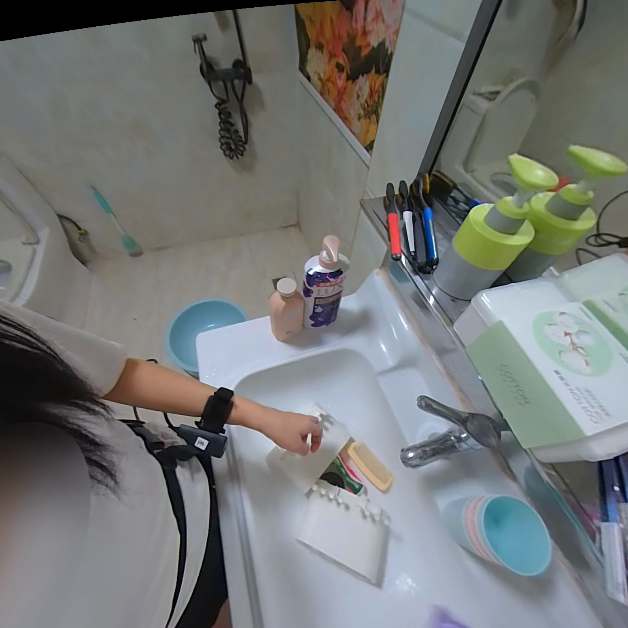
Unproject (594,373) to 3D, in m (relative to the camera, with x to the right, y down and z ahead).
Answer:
(0.257, 0.054, 0.254)

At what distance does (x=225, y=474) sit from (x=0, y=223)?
1561mm

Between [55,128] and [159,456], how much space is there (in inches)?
60.98

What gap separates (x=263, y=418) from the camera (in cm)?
40.8

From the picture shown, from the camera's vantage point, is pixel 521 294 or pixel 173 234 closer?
pixel 521 294

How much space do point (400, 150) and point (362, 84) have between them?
1.086 ft

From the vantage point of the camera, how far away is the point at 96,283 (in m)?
1.649

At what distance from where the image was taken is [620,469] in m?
0.275

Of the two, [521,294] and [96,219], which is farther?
[96,219]

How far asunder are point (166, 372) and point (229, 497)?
26.3 centimetres

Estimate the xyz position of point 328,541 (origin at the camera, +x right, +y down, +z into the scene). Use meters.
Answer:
(0.026, 0.417, 0.507)

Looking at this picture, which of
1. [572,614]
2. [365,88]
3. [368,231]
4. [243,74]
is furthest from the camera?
[243,74]

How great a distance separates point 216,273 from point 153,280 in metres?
0.400

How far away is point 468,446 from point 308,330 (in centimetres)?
39.0

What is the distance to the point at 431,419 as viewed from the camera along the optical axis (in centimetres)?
54.6

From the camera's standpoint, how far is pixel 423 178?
1.508 feet

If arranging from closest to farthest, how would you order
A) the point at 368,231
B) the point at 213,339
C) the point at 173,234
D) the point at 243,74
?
1. the point at 213,339
2. the point at 368,231
3. the point at 243,74
4. the point at 173,234

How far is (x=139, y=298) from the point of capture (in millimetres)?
1740

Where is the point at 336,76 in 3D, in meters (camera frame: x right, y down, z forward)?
(0.081, -0.868, 1.012)

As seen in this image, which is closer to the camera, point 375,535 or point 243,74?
point 375,535

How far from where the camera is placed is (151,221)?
165.2 cm

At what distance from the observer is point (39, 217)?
132.3cm

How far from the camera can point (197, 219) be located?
5.668 ft
